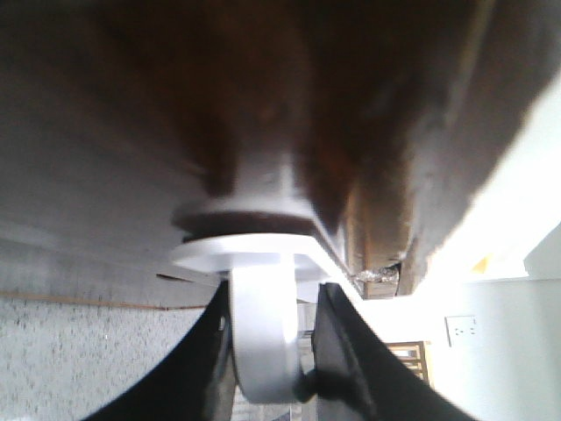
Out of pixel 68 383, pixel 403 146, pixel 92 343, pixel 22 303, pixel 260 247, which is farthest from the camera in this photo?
pixel 92 343

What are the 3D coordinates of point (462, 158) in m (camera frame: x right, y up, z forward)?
(0.029, 0.006, 0.070)

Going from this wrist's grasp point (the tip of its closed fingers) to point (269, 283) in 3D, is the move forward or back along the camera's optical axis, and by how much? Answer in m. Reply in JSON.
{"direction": "back", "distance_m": 0.023}

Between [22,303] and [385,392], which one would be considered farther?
[22,303]

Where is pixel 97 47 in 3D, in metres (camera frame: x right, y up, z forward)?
(-0.016, 0.013, 0.039)

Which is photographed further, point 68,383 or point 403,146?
point 68,383

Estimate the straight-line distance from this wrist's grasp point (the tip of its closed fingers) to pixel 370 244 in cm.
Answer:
3.2

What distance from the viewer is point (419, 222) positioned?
0.333 ft

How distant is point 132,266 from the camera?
0.403ft

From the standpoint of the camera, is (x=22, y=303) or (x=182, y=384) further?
(x=22, y=303)

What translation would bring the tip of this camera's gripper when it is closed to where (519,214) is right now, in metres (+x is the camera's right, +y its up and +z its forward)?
(0.066, 0.027, 0.004)

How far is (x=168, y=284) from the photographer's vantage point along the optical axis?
0.595 feet

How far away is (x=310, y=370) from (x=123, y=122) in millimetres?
54

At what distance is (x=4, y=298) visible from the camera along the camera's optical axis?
229 millimetres

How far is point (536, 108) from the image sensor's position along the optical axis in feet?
0.195

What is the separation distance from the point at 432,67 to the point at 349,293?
0.163 metres

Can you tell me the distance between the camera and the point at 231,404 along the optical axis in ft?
0.208

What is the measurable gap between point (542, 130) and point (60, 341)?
0.284 m

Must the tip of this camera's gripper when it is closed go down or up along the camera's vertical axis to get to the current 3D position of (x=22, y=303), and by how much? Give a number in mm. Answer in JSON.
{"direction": "down", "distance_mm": 28}

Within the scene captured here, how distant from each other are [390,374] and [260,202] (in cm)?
3.5

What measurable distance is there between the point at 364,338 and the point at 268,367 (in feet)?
0.067

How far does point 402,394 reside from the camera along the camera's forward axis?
0.064 meters

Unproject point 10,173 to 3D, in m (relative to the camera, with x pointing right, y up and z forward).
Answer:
(-0.037, 0.003, 0.060)

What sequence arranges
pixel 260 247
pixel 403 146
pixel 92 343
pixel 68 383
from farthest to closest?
pixel 92 343 > pixel 68 383 > pixel 260 247 > pixel 403 146

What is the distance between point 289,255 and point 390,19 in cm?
5.9

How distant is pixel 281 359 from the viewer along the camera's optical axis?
88 millimetres

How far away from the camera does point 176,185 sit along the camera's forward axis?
6.7 centimetres
